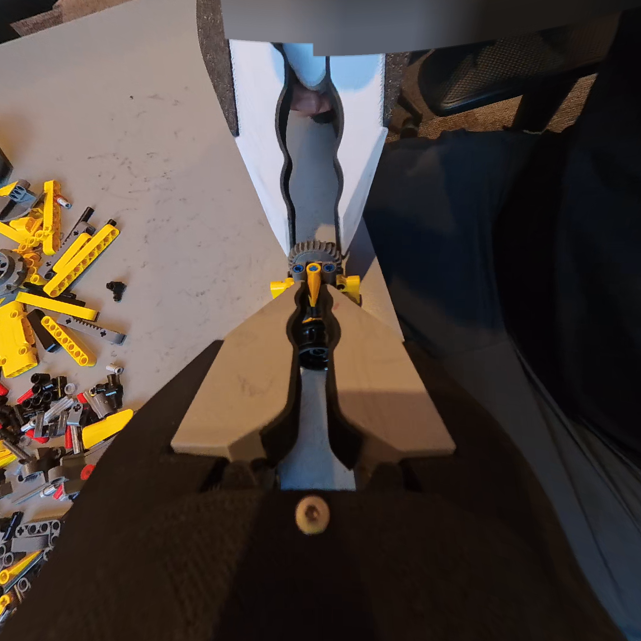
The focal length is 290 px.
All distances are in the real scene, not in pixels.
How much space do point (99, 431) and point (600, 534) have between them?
386mm

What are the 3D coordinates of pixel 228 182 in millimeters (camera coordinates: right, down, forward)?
(-77, -116, 237)

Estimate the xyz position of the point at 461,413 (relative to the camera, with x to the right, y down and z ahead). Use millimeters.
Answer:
(35, 23, 73)

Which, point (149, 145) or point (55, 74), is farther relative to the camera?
point (55, 74)

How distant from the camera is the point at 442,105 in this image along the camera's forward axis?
0.283 m

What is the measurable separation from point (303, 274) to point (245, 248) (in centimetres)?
9.6

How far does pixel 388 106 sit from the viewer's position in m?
0.129

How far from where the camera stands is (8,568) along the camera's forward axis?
0.185 meters

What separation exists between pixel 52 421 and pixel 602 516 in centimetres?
42.8

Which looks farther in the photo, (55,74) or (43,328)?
(55,74)

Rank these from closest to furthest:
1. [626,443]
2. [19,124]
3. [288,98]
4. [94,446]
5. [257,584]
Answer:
[257,584]
[288,98]
[94,446]
[626,443]
[19,124]

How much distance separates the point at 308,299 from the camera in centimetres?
14.5

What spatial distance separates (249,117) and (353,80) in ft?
0.164

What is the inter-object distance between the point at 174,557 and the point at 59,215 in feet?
1.025

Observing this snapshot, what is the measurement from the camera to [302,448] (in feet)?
0.626

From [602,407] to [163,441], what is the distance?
12.08 inches

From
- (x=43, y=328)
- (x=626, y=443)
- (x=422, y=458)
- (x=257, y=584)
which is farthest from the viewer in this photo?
(x=626, y=443)

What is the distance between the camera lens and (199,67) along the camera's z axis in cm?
26.6

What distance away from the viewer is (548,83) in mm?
277

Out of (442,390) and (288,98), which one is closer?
(442,390)

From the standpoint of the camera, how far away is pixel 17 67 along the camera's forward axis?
28.8 centimetres

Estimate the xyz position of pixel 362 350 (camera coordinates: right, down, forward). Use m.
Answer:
(0.013, 0.009, 0.092)

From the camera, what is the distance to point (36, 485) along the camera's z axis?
0.197m
